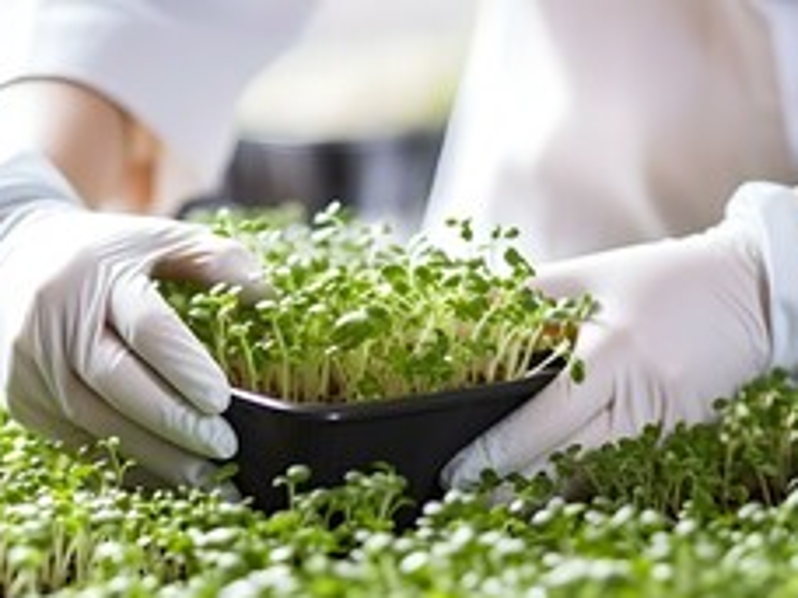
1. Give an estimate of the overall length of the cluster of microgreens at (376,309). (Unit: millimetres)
156 mm
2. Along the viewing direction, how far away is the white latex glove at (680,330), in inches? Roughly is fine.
60 in
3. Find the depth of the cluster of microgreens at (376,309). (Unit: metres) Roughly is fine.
1.48 m
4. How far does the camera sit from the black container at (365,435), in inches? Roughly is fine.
57 in
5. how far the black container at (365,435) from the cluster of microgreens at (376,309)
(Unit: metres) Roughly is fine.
0.07 m
